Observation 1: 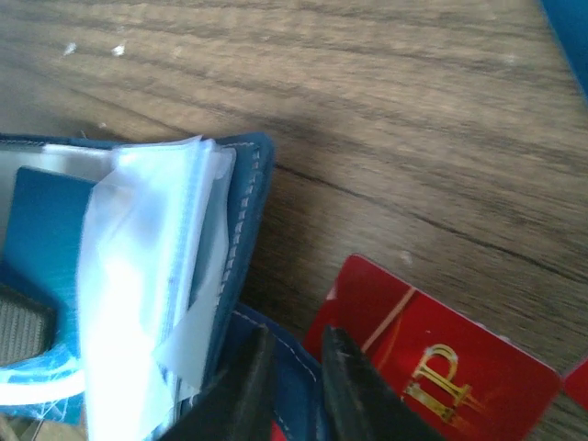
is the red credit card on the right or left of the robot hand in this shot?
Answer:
Right.
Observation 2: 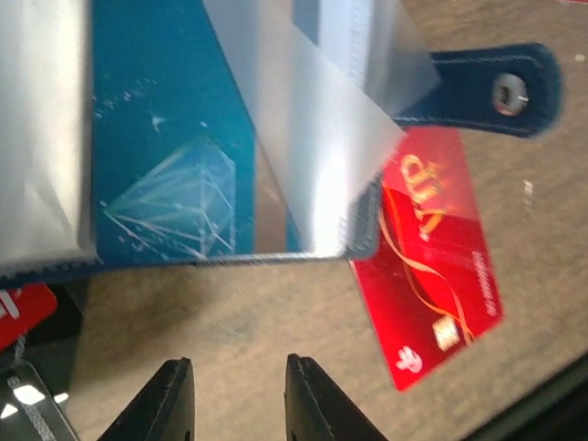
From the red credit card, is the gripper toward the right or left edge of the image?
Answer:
Left.
